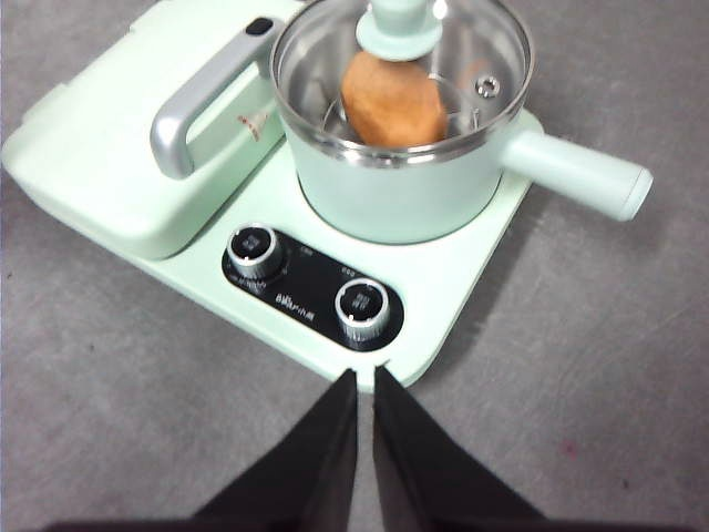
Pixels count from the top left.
Operator: From the camera, how far is the potato seen at [393, 100]? Use a full sentence.
Robot: Seen from the camera, the potato seen at [393, 100] lies at a depth of 30.0 cm.
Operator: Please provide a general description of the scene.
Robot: A pale green countertop cooking appliance rests on a mottled grey surface, with a lidded section bearing a silver handle on its left and a pot with a transparent lid on its right. A rounded, orange-brown object is visible inside the pot, and two control knobs are set in a black panel at the front. Dark gripper fingers extend into view from the bottom edge.
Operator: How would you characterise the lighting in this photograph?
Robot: The lighting is bright, and the palest surfaces appear somewhat washed out.
Operator: Of the knobs seen at [362, 305] and the spot at pixel [647, 216], which one is farther from the camera? Use a full sentence.
Robot: Of the two, the spot at pixel [647, 216] and the knobs seen at [362, 305], the farther is the spot at pixel [647, 216].
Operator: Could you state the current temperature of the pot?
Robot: The temperature of the pot cannot be determined from the photograph.
Operator: Is the spot at pixel [248, 266] farther from the camera than the spot at pixel [19, 345]? Write 1 for yes and 0 for no.
Robot: 0
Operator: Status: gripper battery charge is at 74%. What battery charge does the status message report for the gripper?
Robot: The reported gripper battery charge is 74%.
